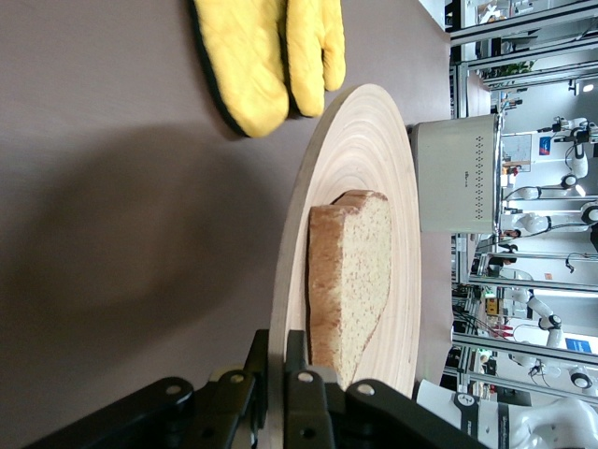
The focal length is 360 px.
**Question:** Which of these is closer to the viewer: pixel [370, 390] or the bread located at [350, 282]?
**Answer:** The nearer one is pixel [370, 390].

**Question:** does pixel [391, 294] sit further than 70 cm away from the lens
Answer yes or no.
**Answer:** no

